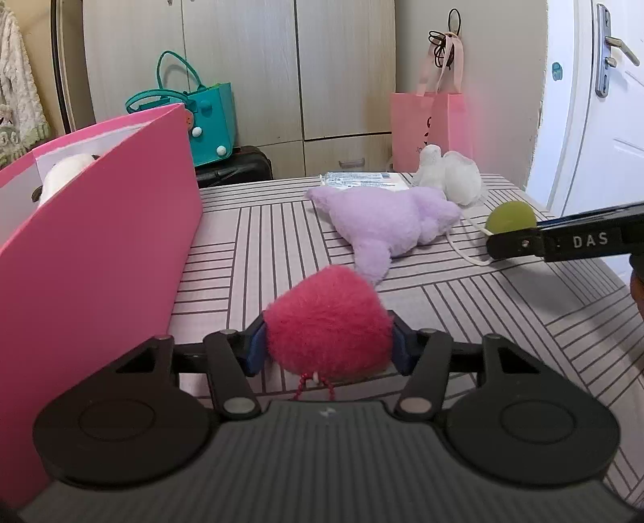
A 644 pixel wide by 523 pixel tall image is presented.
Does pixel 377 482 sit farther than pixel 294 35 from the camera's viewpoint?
No

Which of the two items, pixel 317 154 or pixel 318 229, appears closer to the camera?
pixel 318 229

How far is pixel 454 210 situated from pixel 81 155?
0.335 metres

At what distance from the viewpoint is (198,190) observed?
26.5cm

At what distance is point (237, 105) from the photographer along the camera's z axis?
2.794ft

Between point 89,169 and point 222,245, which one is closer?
point 89,169

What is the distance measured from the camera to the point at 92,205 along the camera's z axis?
3.63 inches

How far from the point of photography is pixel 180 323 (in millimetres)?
168

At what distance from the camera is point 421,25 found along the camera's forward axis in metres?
0.711

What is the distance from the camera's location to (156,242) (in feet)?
0.522

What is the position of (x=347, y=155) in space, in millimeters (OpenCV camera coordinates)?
(83, -340, 1063)

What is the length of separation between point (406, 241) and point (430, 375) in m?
0.139

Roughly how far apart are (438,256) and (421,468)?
197 mm

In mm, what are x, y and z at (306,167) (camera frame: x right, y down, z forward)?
(-67, -289, 1046)

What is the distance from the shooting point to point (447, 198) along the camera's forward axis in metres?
0.255

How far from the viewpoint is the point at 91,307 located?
0.086 meters

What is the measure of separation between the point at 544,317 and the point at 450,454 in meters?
0.174
